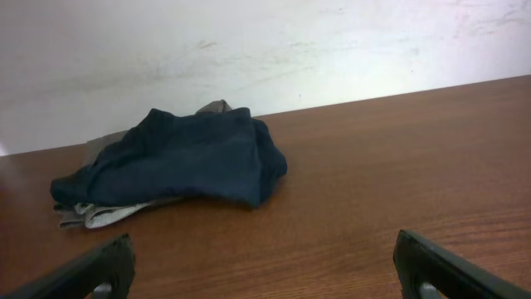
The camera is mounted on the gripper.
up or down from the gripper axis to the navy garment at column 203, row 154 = down
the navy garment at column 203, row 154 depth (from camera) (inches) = 15.1
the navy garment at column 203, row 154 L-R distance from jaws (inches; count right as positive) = -3.5
